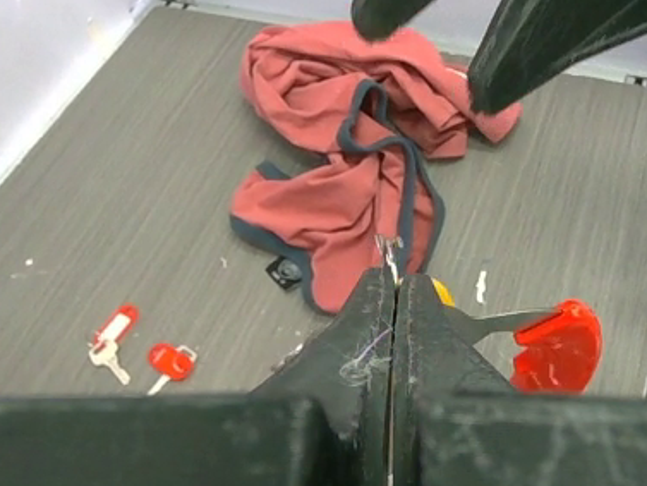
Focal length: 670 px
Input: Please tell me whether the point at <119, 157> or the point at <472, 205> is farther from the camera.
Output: The point at <119, 157> is the farther one.
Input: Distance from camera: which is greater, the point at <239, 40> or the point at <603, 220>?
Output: Probably the point at <239, 40>.
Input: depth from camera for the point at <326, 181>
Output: Approximately 61.5 cm.
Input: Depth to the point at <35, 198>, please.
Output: About 76.6 cm.
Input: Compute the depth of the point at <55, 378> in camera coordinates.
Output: Roughly 63.4 cm.
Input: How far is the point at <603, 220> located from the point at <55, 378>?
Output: Roughly 51.4 cm in a straight line.
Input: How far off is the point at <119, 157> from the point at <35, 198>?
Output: Somewhere around 9.8 cm.
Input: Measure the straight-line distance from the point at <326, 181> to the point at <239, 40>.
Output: About 32.1 cm.
